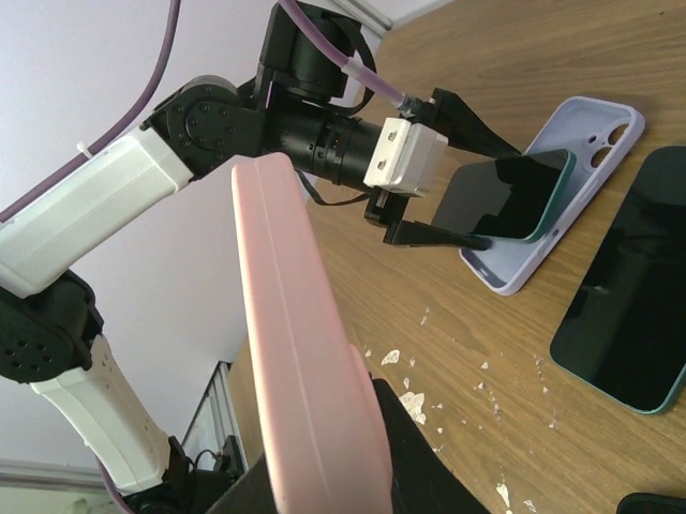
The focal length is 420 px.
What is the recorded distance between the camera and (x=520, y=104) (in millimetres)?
380

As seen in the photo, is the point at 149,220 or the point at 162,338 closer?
the point at 149,220

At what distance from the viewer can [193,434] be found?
2.769ft

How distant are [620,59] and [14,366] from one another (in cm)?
53.9

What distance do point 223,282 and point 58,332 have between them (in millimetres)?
460

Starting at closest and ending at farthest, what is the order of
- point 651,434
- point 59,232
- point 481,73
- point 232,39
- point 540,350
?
point 651,434 → point 540,350 → point 59,232 → point 481,73 → point 232,39

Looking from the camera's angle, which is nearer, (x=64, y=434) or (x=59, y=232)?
(x=59, y=232)

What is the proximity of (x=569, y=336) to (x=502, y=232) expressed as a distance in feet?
0.289

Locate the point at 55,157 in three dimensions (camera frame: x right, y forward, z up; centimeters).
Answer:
(-45.8, 65.7, 16.0)

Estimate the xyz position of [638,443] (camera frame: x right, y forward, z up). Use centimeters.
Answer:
(15.1, 21.4, -9.6)

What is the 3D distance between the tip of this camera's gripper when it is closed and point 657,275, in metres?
0.216

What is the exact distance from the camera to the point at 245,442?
622mm

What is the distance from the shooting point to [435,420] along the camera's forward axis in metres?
0.332

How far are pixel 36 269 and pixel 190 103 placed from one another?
18.5cm

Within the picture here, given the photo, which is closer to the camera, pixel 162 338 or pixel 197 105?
pixel 197 105

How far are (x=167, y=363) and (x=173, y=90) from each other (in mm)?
507

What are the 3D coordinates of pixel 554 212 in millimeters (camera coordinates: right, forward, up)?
(147, 292, 32)

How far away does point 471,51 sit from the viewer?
1.579 ft

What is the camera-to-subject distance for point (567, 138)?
31.5 cm

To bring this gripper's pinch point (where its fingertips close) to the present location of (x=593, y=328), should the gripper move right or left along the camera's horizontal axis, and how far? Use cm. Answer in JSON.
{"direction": "right", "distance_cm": 14.7}

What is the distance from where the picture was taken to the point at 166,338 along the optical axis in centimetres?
80.5

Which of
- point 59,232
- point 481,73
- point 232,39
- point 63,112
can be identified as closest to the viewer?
point 59,232

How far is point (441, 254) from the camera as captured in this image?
39.9 centimetres

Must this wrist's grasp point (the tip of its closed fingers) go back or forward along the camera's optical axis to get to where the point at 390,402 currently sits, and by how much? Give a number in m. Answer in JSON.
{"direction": "back", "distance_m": 0.017}

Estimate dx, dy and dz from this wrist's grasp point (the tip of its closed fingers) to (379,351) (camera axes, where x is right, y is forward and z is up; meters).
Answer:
(0.035, 0.330, -0.061)

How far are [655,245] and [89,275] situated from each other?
2.585 ft

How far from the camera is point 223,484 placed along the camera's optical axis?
55.8 centimetres
